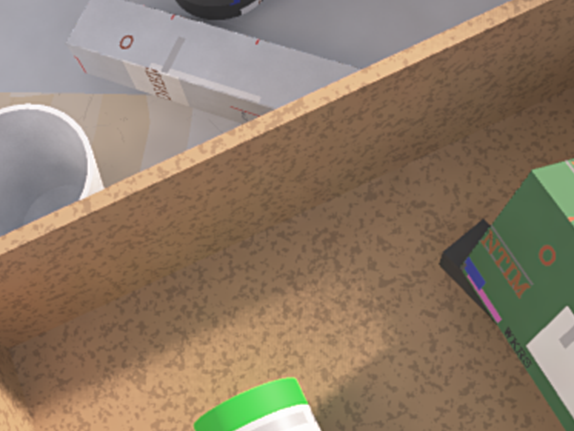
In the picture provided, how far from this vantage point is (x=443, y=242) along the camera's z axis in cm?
46.7

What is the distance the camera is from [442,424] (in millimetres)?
430

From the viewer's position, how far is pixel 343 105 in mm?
384

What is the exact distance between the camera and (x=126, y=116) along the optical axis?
1.705 ft

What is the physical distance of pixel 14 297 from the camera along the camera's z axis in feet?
1.33

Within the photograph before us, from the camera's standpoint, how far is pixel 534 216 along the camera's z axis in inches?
14.32
